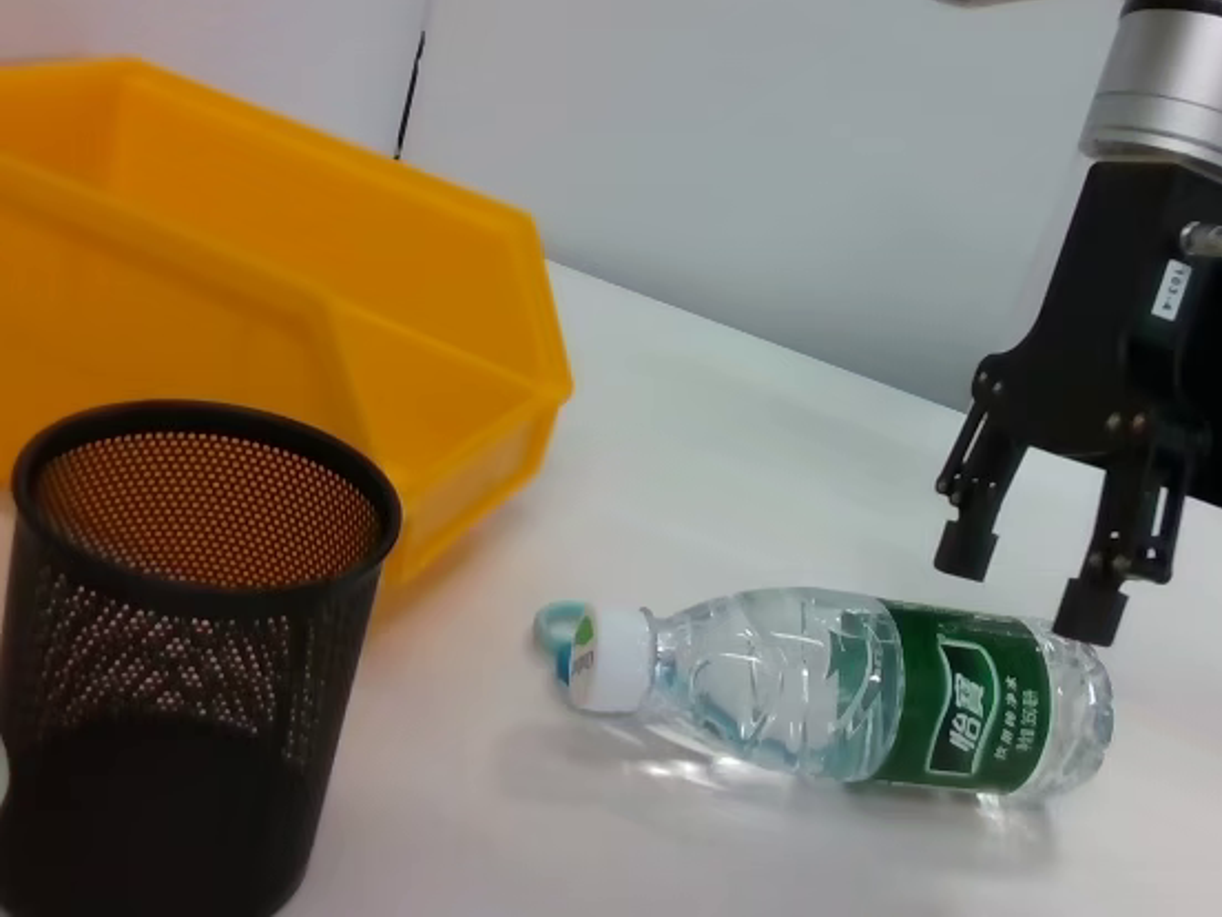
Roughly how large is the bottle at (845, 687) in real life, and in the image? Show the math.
Actual span ~ 17.8 cm
Edges: (572, 648), (1109, 725)
Span in the image = sqrt((1109 - 572)**2 + (725 - 648)**2) = 542 px
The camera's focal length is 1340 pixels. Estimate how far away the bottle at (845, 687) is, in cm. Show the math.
Distance = focal length * actual span / span in the image = 1340 * 17.8 / 542 = 44.0 cm
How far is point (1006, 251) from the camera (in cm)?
82.8
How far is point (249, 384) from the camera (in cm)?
40.7
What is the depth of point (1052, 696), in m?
0.436
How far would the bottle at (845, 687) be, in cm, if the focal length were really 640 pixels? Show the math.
Distance = focal length * actual span / span in the image = 640 * 17.8 / 542 = 21.0 cm
